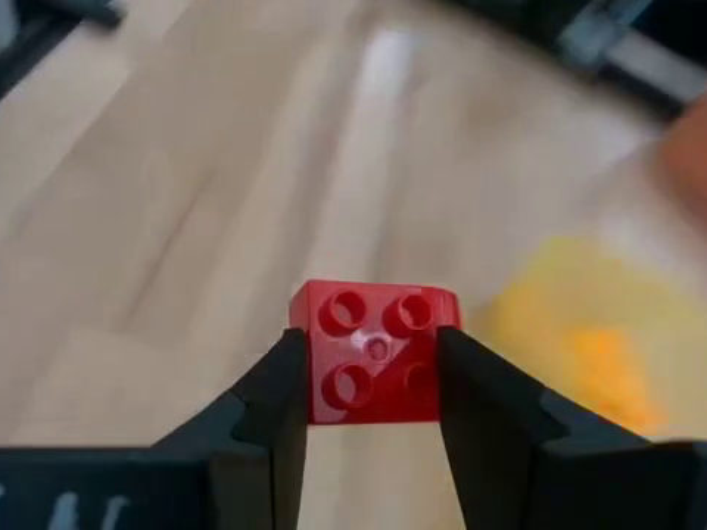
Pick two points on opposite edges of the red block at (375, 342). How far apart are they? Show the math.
Physical span: about 2.9 cm
Edges: (375, 284), (375, 421)
Span in pixels = 421 - 284 = 137 px
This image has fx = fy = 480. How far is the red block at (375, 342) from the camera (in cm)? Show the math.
Depth = focal length * physical span / span in pixels = 480 * 2.9 / 137 = 10.2 cm
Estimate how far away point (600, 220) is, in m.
0.40
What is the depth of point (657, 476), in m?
0.04
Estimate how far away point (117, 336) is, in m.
0.20
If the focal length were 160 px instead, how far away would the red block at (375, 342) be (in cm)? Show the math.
Depth = focal length * physical span / span in pixels = 160 * 2.9 / 137 = 3.4 cm
